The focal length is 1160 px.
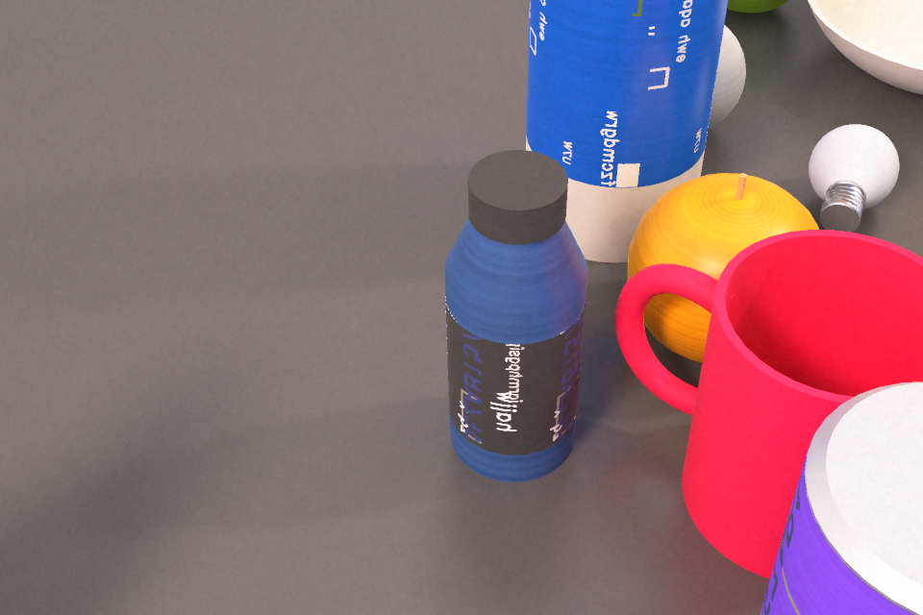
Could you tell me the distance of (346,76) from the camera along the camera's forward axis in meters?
0.61

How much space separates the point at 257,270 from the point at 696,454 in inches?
8.26

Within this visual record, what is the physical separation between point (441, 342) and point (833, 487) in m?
0.22

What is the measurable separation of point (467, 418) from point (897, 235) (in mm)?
228

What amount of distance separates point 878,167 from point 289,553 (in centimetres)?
29.2

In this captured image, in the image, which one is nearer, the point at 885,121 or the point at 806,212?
the point at 806,212

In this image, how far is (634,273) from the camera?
431 mm

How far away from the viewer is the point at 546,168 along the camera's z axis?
35.1 centimetres

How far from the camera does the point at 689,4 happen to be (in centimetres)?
41.6

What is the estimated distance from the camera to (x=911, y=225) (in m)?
0.51

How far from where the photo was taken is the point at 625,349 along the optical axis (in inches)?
16.04

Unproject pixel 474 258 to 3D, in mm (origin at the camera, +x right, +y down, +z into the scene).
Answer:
(4, -15, 355)

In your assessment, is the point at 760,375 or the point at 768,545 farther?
the point at 768,545

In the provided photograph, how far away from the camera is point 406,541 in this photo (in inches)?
15.45

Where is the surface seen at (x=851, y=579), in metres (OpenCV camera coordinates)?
(0.087, 0.061, 0.260)

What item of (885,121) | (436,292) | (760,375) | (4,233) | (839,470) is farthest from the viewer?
(885,121)

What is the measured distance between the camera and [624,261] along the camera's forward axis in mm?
495
